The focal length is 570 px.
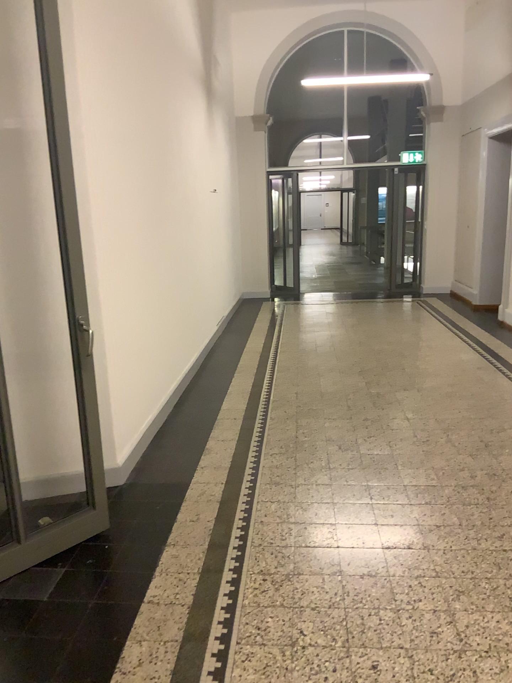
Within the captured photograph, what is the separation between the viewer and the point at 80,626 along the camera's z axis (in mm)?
2117

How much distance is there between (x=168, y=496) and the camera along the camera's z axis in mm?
3078

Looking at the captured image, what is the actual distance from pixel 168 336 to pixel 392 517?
244 cm

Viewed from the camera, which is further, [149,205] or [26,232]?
[149,205]

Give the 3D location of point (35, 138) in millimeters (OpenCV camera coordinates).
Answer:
(-1092, -968, 2807)

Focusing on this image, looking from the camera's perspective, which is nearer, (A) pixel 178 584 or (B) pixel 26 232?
(A) pixel 178 584

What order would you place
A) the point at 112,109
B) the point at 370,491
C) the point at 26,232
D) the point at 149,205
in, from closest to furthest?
1. the point at 26,232
2. the point at 370,491
3. the point at 112,109
4. the point at 149,205

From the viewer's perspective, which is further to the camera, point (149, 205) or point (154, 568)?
point (149, 205)

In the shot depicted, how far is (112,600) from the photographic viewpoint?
2256mm

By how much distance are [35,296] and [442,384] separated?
338 centimetres

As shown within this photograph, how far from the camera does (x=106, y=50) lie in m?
3.21

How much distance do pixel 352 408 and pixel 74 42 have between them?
118 inches

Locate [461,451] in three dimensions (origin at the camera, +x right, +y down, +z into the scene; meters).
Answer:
(1.28, 0.73, 3.52)

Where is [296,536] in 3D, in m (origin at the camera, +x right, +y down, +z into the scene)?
(0.19, 0.95, 2.67)

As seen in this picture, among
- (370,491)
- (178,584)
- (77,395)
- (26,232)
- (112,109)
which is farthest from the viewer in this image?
(112,109)

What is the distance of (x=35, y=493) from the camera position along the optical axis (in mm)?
3047

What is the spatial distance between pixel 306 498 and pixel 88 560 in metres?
1.14

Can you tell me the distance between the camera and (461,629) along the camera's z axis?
2057 mm

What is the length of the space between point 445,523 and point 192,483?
1373 millimetres

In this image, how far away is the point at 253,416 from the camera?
167 inches

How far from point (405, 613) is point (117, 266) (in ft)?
7.75

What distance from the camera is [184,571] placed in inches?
95.8

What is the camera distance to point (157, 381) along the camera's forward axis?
4293 millimetres
